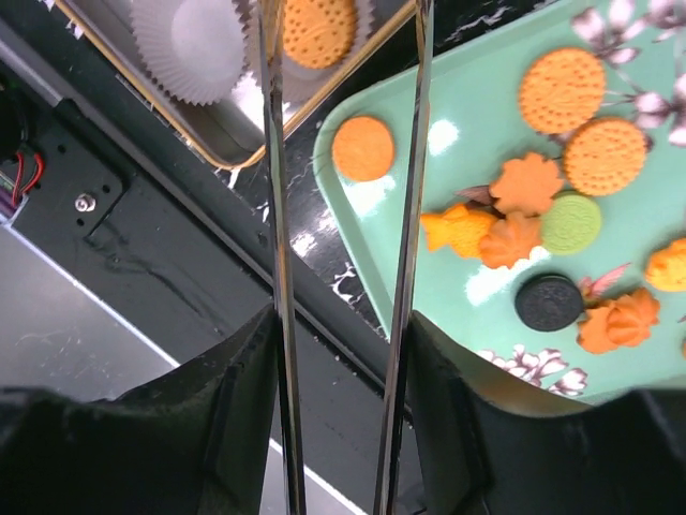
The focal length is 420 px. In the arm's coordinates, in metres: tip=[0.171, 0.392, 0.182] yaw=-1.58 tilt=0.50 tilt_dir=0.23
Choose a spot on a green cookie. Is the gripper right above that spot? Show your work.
Green cookie: pixel (572, 222)
Going straight down, the gripper lands at: (373, 201)
Gap right in the picture ~ 0.136 m
Gap up in the picture ~ -0.009 m
Picture right, in the arm's axes = (cos(yaw), sin(yaw)) = (cos(-1.58), sin(-1.58)) = (-0.009, -1.000)
Picture up, in the arm's axes = (-sin(yaw), cos(yaw)) = (1.000, -0.009)
Move = gap right * picture right + gap up * picture up = 0.136 * (-0.009, -1.000) + (-0.009) * (1.000, -0.009) = (-0.010, -0.136) m
Goal = tip + move = (0.171, 0.392) + (-0.010, -0.136) = (0.161, 0.256) m
Distance to move = sqrt((-0.010)**2 + (-0.136)**2) = 0.136 m
Lined up (within 0.02 m)? 0.136 >= 0.02, so no
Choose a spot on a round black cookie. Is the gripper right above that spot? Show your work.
Round black cookie: pixel (549, 303)
Going straight down, the gripper lands at: (373, 201)
Gap right in the picture ~ 0.131 m
Gap up in the picture ~ -0.070 m
Picture right, in the arm's axes = (cos(yaw), sin(yaw)) = (cos(-1.58), sin(-1.58)) = (-0.009, -1.000)
Picture up, in the arm's axes = (-sin(yaw), cos(yaw)) = (1.000, -0.009)
Move = gap right * picture right + gap up * picture up = 0.131 * (-0.009, -1.000) + (-0.070) * (1.000, -0.009) = (-0.071, -0.130) m
Goal = tip + move = (0.171, 0.392) + (-0.071, -0.130) = (0.100, 0.262) m
Distance to move = sqrt((-0.071)**2 + (-0.130)**2) = 0.148 m
Lined up (within 0.02 m)? 0.148 >= 0.02, so no
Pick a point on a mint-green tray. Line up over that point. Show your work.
Mint-green tray: pixel (477, 131)
Going straight down, the gripper lands at: (373, 201)
Gap right in the picture ~ 0.068 m
Gap up in the picture ~ 0.049 m
Picture right, in the arm's axes = (cos(yaw), sin(yaw)) = (cos(-1.58), sin(-1.58)) = (-0.009, -1.000)
Picture up, in the arm's axes = (-sin(yaw), cos(yaw)) = (1.000, -0.009)
Move = gap right * picture right + gap up * picture up = 0.068 * (-0.009, -1.000) + 0.049 * (1.000, -0.009) = (0.048, -0.068) m
Goal = tip + move = (0.171, 0.392) + (0.048, -0.068) = (0.219, 0.324) m
Distance to move = sqrt(0.048**2 + (-0.068)**2) = 0.083 m
Already lined up (within 0.02 m)? 0.083 >= 0.02, so no
